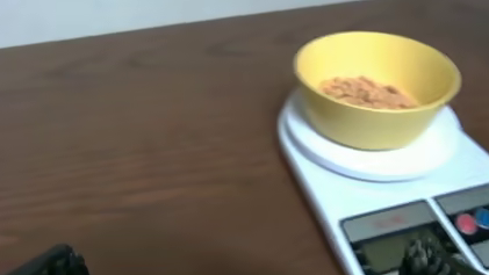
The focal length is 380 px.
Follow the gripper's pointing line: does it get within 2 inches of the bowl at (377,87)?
No
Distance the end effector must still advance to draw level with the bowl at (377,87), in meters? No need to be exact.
Roughly 0.24 meters
